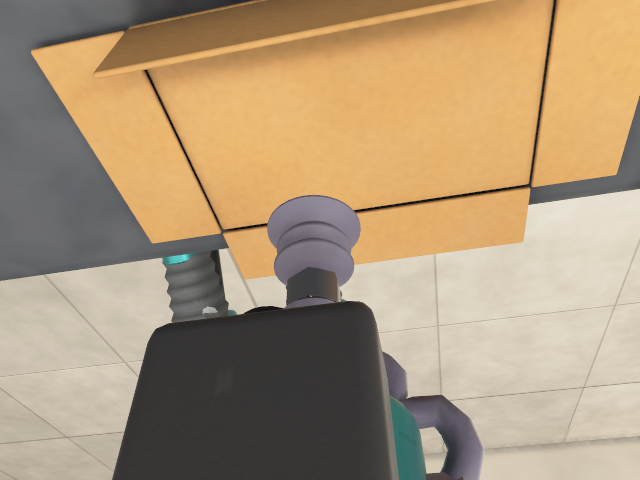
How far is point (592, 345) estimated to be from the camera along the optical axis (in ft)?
6.29

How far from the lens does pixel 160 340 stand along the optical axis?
2.68 inches

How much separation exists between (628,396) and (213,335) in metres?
2.64

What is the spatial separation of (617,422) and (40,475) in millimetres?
3051

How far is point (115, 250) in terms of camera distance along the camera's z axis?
1.180 ft

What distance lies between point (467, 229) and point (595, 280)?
4.999 ft

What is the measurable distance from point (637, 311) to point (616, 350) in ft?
0.84

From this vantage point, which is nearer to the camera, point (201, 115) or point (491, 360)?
point (201, 115)

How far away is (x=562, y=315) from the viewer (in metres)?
1.77

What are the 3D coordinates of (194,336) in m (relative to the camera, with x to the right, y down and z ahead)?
(-0.017, 0.013, 0.067)

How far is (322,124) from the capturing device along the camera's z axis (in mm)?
281

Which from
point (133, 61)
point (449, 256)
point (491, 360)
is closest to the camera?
point (133, 61)

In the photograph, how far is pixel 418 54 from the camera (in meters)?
0.25

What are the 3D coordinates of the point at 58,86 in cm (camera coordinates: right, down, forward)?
(-13.4, -7.9, 26.0)

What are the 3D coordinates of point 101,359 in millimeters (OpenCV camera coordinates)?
(-842, 461, 1953)

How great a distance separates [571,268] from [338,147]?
151.9 centimetres

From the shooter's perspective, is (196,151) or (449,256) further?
(449,256)

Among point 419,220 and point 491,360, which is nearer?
point 419,220

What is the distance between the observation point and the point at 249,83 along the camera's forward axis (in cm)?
26.3

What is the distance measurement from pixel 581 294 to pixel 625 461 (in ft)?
4.42

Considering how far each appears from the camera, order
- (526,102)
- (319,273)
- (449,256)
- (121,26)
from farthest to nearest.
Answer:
(449,256), (526,102), (121,26), (319,273)

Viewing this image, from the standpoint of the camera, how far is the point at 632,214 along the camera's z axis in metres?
1.42

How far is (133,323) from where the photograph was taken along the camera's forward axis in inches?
70.10
